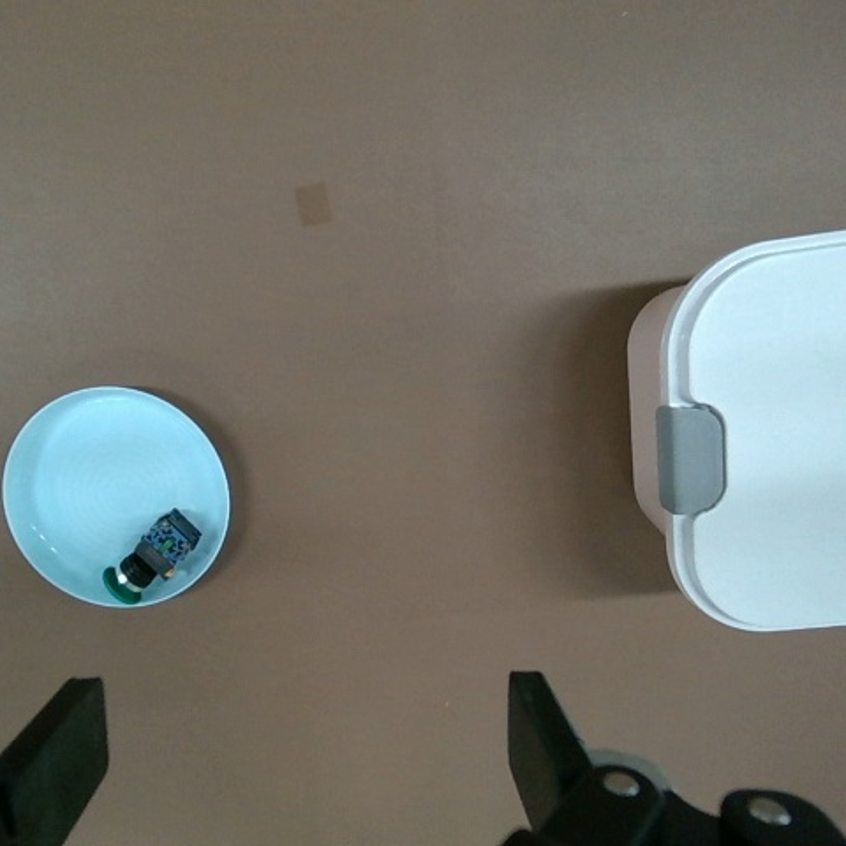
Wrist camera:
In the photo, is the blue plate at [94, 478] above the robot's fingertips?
Yes.
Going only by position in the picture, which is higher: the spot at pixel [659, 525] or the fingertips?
In the picture, the spot at pixel [659, 525] appears higher than the fingertips.
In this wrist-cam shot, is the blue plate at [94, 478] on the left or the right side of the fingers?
left
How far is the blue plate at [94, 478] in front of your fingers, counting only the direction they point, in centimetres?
About 39.9 cm along the axis.
